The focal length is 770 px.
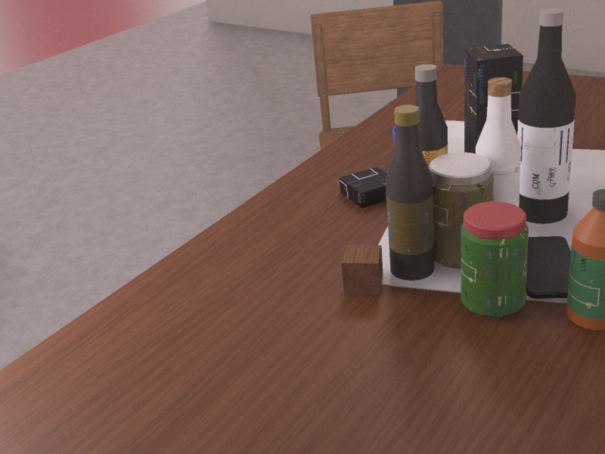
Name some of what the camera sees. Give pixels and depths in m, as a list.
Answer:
- jar (494, 259): 0.900 m
- bottle (546, 128): 1.068 m
- phone (547, 267): 1.017 m
- cube (362, 269): 1.001 m

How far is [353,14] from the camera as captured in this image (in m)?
2.456

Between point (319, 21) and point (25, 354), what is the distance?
1.742 metres

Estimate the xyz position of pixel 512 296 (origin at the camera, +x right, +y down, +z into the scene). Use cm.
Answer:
(25.1, 8.3, 92.7)

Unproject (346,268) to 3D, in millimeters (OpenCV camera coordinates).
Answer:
(57, 55, 1005)

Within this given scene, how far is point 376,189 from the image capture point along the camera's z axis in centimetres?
123.9

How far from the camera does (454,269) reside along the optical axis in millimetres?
1050

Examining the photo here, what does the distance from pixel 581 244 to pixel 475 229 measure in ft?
0.385

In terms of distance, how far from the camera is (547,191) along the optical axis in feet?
3.648

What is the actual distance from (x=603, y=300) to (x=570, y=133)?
295 millimetres

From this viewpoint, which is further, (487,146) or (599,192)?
(487,146)

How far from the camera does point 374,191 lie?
1.239 m

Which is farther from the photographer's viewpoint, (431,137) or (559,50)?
(431,137)

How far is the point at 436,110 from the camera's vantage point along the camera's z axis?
1.113 m

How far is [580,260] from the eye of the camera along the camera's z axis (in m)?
0.879

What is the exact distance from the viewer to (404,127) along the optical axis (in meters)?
0.952

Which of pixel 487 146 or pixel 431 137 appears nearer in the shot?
pixel 487 146

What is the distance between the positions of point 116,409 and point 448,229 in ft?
1.560
